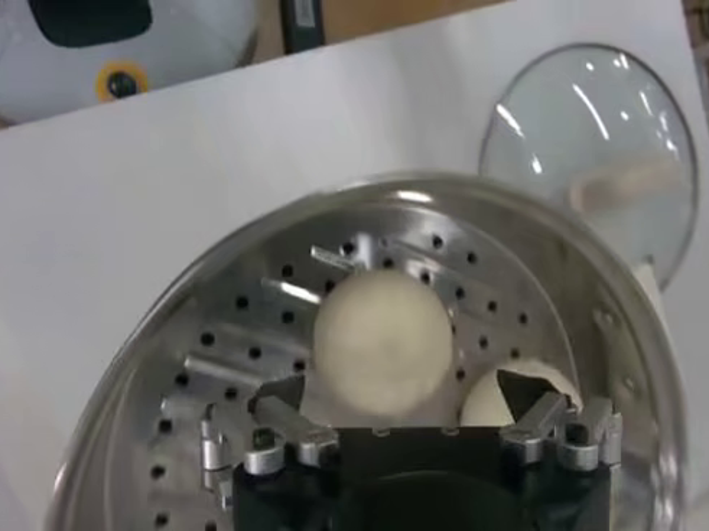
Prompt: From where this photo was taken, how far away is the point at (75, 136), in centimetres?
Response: Around 35.4 cm

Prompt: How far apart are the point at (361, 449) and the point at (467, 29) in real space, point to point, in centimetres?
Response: Around 42.4 cm

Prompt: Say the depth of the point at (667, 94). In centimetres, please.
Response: Around 51.9 cm

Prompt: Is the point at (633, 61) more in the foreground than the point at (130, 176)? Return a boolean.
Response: False

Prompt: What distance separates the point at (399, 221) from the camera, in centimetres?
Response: Around 26.0 cm

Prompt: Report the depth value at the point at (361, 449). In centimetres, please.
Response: Around 15.3 cm

